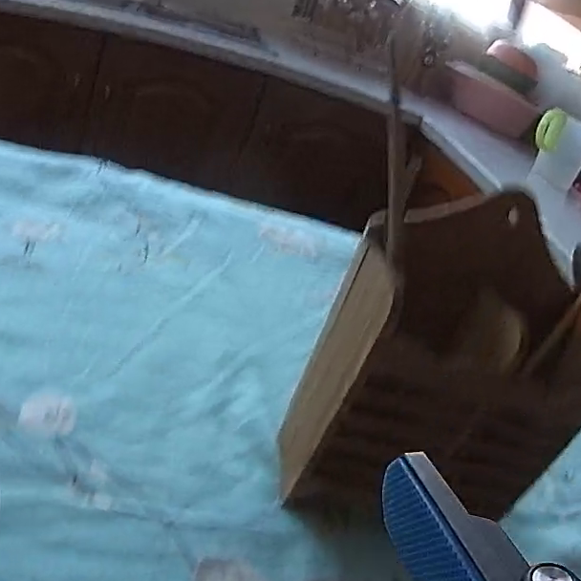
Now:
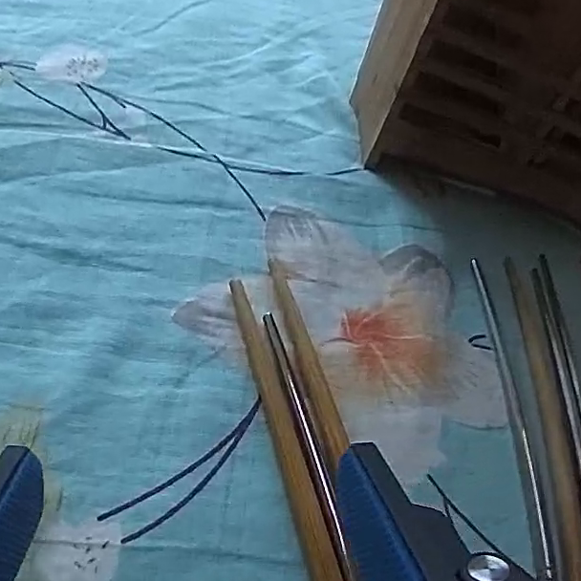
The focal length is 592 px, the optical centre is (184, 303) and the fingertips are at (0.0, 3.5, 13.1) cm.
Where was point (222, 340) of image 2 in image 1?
out of view
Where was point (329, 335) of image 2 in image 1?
out of view
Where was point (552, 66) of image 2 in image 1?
[442, 430]
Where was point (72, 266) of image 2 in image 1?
out of view
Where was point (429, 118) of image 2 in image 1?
[336, 475]
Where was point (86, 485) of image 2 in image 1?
out of view
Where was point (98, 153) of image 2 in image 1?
[69, 513]
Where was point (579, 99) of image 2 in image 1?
[467, 446]
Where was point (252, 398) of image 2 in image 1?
out of view
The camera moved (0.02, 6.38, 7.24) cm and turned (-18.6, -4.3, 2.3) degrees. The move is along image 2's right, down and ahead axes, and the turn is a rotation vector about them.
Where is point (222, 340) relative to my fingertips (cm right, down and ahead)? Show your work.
Same point in image 1: out of view, so can't triangulate
Depth ≈ 16.9 cm
Right of the camera = (x - centre x) · depth / focal length = (222 - 184) · 16.9 / 592 = 1.1 cm
Down from the camera = (y - centre y) · depth / focal length = (340 - 303) · 16.9 / 592 = 1.1 cm
From the fingertips = (right, down, depth) - fingertips = (1.1, 1.1, 16.9) - (0.0, 3.5, 13.1) = (1.1, -2.4, 3.8) cm
If I closed now, would that point be between the fingertips? no
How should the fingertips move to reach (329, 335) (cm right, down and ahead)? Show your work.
Same point in image 1: out of view, so can't triangulate
Depth ≈ 17.8 cm
Right of the camera = (x - centre x) · depth / focal length = (329 - 184) · 17.8 / 592 = 4.4 cm
Down from the camera = (y - centre y) · depth / focal length = (335 - 303) · 17.8 / 592 = 1.0 cm
From the fingertips = (right, down, depth) - fingertips = (4.4, 1.0, 17.8) - (0.0, 3.5, 13.1) = (4.4, -2.5, 4.7) cm
If I closed now, would that point be between the fingertips? no
